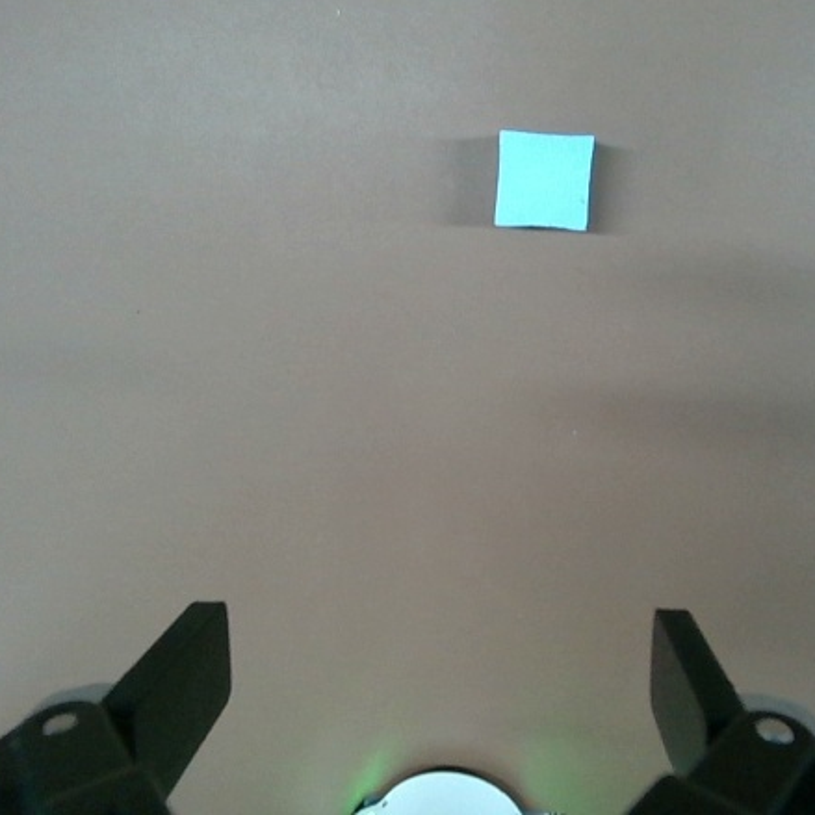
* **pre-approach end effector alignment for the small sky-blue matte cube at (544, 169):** 1.8 inches to the right and 6.6 inches up
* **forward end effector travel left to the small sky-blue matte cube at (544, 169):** 12.0 inches
